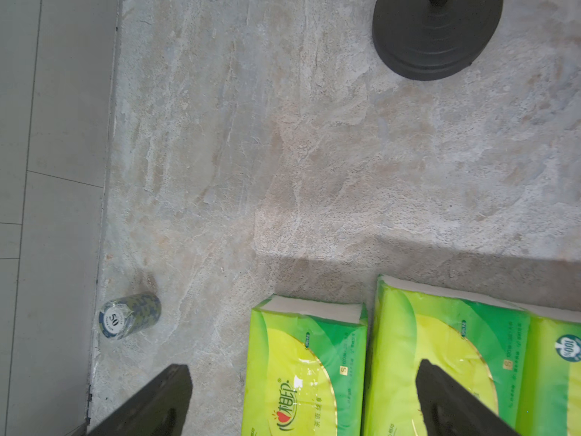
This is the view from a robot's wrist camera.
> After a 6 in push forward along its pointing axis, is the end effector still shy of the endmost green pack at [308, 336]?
Nope.
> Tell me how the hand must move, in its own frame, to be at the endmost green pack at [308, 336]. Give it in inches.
Go 0.1 in to the right, 2.5 in down and 2.9 in forward.
